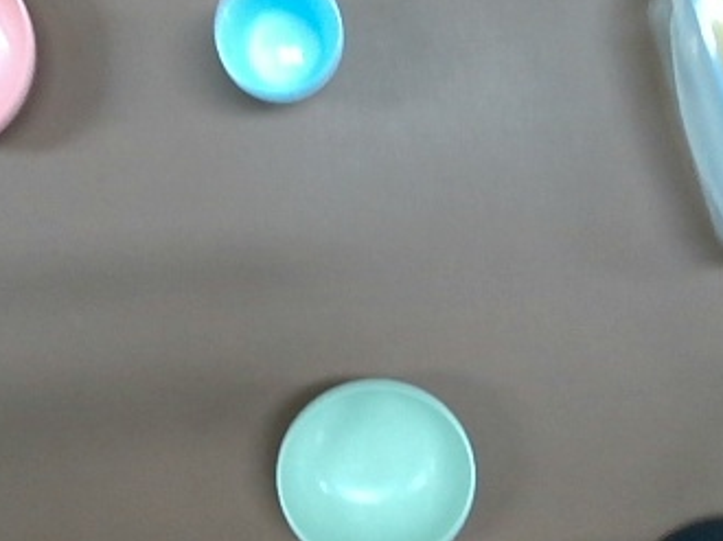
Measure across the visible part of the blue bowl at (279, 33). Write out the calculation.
Physical span: about 8.2 cm
Edges: (215, 33), (342, 33)
Span in the image = 342 - 215 = 127 px
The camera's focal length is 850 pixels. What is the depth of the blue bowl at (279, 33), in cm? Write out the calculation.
Depth = focal length * physical span / span in the image = 850 * 8.2 / 127 = 54.9 cm
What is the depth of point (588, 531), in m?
0.631
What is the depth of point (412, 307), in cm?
61.1
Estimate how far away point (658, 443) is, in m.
0.621
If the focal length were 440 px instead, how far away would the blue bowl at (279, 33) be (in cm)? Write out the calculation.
Depth = focal length * physical span / span in the image = 440 * 8.2 / 127 = 28.4 cm
